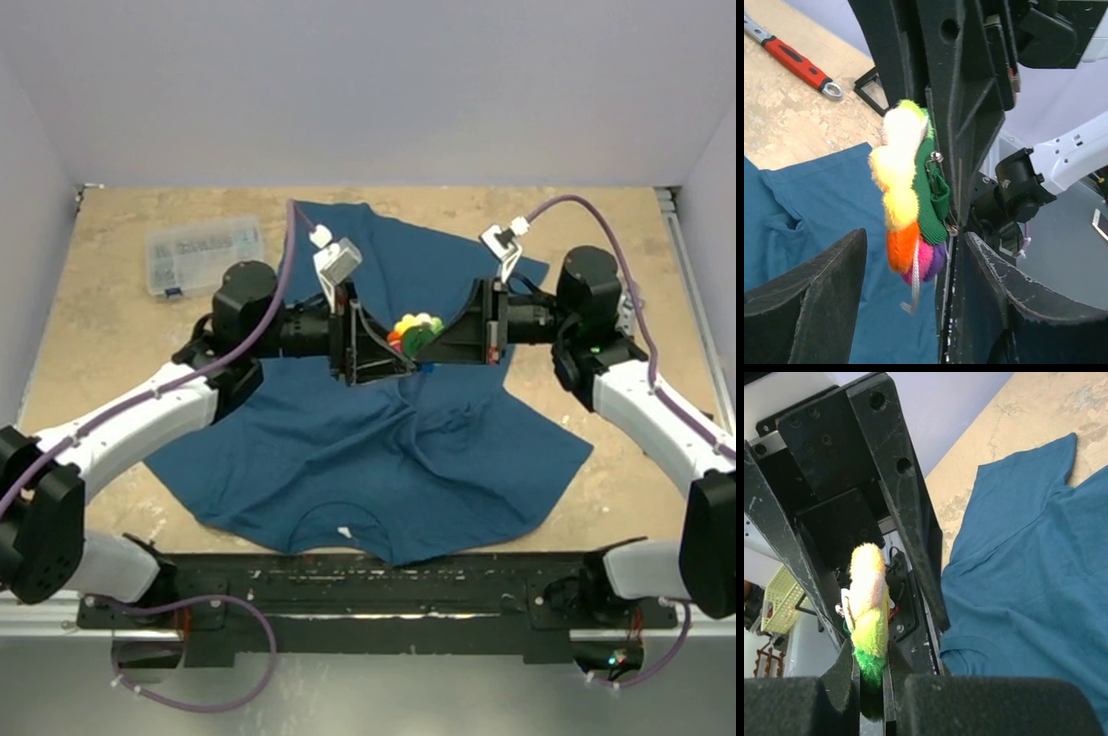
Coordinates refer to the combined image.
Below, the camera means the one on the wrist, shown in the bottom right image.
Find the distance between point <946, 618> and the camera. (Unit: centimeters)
15.7
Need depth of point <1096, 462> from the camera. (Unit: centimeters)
43.3
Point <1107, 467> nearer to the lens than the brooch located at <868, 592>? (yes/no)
No
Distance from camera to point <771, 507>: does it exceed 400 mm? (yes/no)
No
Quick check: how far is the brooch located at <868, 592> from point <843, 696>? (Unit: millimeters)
39
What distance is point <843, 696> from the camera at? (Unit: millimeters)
73
